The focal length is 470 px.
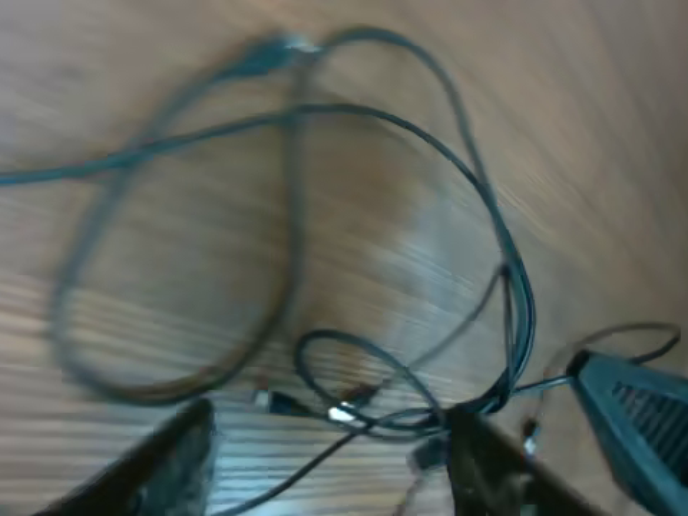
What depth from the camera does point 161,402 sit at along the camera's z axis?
0.687 ft

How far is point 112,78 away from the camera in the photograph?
16.4 centimetres

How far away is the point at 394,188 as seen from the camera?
0.860ft

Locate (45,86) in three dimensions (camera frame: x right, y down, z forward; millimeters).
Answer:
(-100, -57, 152)

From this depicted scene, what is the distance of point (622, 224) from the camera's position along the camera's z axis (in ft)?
1.52

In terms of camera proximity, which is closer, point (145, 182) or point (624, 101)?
point (145, 182)

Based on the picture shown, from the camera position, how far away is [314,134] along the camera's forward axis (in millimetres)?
221

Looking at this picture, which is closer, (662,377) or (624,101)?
(662,377)

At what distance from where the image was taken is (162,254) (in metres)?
0.19

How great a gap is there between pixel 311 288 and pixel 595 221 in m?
0.31

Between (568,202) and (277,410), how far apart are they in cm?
28.8

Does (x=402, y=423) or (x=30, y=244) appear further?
(x=402, y=423)

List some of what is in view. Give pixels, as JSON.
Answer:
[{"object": "cable strand", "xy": [300, 473]}]

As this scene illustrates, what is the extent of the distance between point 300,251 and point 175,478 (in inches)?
6.60

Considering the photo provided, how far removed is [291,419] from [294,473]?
1.54 inches

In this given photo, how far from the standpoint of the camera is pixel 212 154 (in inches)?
7.61

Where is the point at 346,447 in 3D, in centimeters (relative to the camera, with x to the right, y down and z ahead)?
(0.1, 12.2, 29.8)

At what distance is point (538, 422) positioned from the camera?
0.47m
